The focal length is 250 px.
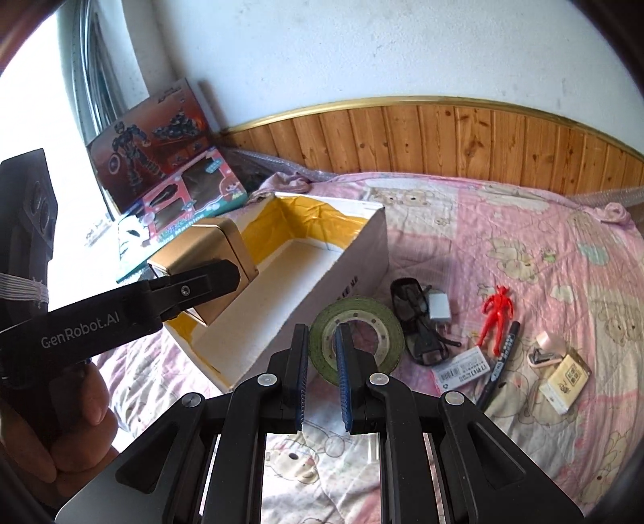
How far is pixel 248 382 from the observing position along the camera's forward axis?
0.241ft

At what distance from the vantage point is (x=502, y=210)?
1.443ft

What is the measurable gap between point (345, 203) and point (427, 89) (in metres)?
0.392

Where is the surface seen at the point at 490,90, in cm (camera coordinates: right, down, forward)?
(39.1, -40.1, 35.3)

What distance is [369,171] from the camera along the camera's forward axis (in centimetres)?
66.6

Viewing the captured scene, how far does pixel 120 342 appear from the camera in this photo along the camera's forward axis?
0.201ft

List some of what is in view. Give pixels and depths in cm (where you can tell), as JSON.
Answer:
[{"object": "white charger", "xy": [439, 308], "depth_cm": 30.6}, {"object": "tin", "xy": [205, 258], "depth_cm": 12.7}, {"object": "green tape roll", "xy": [362, 335]}, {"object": "box", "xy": [346, 266], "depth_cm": 28.6}, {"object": "white labelled packet", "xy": [463, 369], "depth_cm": 23.8}, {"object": "black pen", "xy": [503, 359], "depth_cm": 22.6}]

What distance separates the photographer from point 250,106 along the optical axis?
665 millimetres

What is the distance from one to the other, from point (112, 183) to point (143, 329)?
0.931 meters

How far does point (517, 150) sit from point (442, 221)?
0.988ft

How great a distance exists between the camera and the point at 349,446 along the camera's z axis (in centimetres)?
22.4

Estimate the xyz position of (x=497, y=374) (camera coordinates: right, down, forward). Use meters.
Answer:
(0.212, 0.127, 0.217)

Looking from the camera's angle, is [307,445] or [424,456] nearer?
[424,456]

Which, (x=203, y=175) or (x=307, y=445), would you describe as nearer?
(x=307, y=445)

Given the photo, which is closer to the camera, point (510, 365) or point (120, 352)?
point (510, 365)

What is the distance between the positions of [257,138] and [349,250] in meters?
0.668

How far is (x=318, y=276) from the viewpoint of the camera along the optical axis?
0.438 m

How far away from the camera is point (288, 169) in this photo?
29.55 inches
